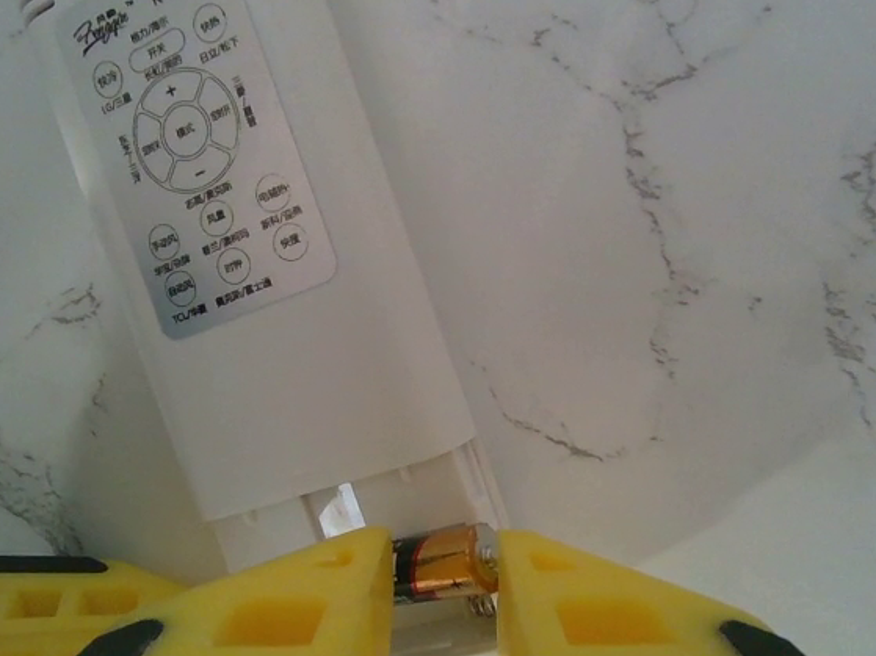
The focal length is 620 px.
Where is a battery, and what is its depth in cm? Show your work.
Position in the image: (450, 562)
Edges: (440, 530), (448, 597)
Apparent size = √((448 - 440)² + (597 - 530)²) = 67 px
Physical size ≈ 1.0 cm
Distance = focal length × physical size / apparent size = 620 × 1.0 / 67 = 9.3 cm
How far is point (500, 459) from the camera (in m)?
0.113
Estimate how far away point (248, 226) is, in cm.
10.2
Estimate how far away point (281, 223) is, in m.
0.100
